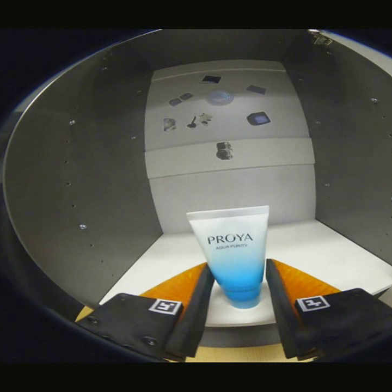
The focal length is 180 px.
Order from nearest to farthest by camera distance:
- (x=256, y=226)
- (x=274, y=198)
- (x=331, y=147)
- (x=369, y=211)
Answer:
(x=256, y=226) → (x=369, y=211) → (x=331, y=147) → (x=274, y=198)

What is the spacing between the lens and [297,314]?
55 millimetres

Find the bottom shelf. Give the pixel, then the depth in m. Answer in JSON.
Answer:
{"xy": [321, 256], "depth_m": 0.197}

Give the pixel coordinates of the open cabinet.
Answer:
(66, 180)

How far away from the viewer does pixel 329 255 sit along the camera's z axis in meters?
0.19

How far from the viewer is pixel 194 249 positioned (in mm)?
312

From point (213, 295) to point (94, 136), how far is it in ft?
0.98

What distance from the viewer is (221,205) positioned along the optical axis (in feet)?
1.27

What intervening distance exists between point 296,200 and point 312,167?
98mm

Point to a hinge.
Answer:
(321, 37)

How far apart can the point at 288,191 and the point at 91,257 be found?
1.298 feet

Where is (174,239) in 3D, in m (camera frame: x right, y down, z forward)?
(-0.048, 0.107, 0.374)

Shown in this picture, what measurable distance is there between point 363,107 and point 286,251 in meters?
0.28

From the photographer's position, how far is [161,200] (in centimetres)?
41.0

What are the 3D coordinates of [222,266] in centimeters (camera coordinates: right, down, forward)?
(1.7, 6.0, 12.2)

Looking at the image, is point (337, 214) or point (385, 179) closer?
point (385, 179)

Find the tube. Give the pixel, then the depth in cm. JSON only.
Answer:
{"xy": [233, 256], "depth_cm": 11.7}

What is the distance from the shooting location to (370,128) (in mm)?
128

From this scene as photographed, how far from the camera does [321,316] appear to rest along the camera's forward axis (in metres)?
0.04

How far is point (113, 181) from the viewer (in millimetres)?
277

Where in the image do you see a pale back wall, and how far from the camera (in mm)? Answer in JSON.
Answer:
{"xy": [234, 190], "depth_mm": 379}

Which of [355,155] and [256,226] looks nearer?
[256,226]
